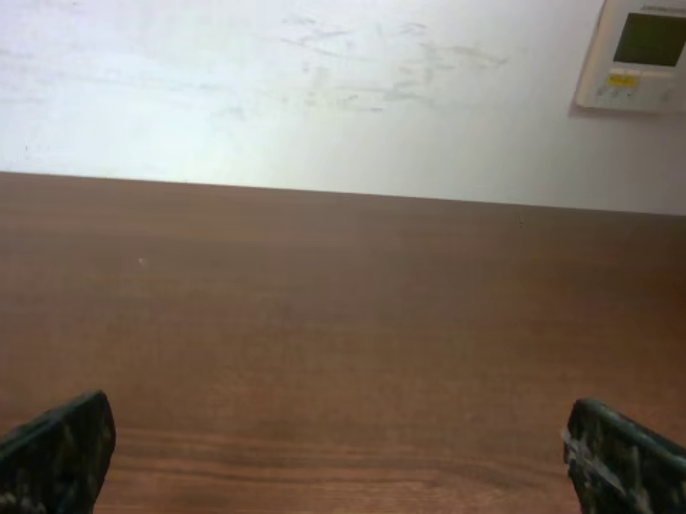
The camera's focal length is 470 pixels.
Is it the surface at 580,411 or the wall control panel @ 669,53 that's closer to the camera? surface at 580,411
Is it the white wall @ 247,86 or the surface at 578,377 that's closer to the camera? surface at 578,377
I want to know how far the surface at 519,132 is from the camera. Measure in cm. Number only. 59.4
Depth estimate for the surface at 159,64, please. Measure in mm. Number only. 535
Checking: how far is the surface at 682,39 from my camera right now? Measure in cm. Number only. 53.5
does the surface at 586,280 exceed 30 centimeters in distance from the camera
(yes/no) yes
